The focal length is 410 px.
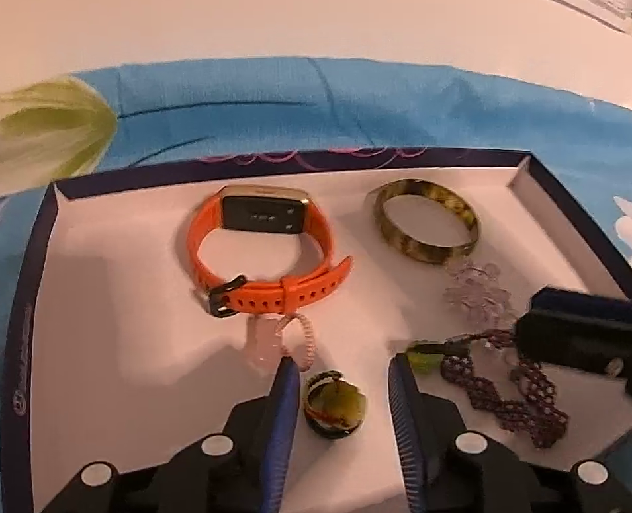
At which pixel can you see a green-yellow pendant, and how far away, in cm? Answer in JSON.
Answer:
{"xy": [337, 413], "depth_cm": 13.8}

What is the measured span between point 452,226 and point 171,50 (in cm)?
21.7

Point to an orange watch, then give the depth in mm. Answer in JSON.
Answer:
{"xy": [267, 261], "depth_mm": 190}

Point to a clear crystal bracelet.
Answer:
(476, 291)

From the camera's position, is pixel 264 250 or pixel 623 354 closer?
pixel 623 354

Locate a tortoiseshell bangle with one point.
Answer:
(426, 231)

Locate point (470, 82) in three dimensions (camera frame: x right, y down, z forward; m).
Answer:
(0.129, -0.148, 0.304)

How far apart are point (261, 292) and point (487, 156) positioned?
0.579ft

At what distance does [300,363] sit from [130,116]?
19.9cm

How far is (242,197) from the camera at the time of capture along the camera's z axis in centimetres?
18.7

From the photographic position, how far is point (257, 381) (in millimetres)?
150

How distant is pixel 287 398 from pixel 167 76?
0.747 ft

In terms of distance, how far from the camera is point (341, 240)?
206 millimetres

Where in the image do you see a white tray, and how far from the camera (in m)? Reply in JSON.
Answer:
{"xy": [29, 301], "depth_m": 0.134}

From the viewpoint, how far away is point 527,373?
0.158 m

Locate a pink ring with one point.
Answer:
[280, 340]

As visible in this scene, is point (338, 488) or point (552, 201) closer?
point (338, 488)

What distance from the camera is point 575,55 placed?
0.317 meters

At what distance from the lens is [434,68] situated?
11.67 inches

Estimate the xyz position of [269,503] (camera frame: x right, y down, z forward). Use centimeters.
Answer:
(-1.0, 5.0, 7.1)

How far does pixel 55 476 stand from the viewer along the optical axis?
4.03 inches

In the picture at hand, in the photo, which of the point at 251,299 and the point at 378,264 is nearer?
the point at 251,299

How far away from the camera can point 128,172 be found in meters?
0.184
